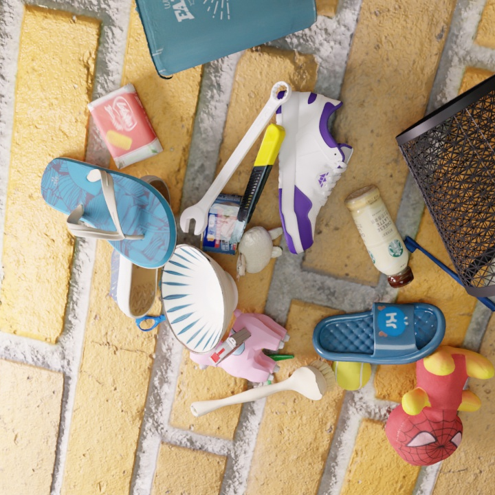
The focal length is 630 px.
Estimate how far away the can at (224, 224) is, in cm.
100.4
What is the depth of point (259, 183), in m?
0.925
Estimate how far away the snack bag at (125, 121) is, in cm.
98.4
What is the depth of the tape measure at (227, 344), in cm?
98.2
